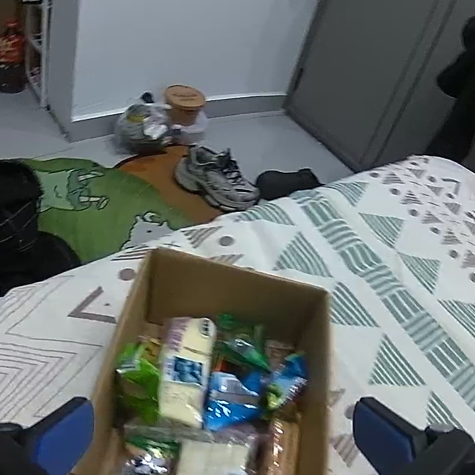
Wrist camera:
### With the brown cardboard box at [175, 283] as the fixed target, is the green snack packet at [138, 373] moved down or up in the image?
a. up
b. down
a.

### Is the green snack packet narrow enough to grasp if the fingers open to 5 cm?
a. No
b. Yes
b.

